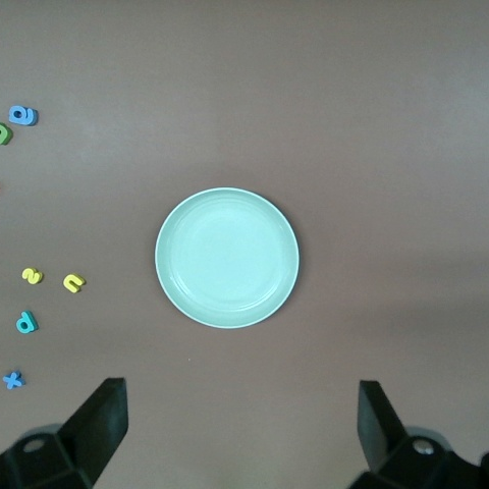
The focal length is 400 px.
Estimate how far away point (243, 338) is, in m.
0.591
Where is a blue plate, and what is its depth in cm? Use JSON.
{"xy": [225, 252], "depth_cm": 56.4}
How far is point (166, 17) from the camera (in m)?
0.518
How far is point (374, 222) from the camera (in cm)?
55.6
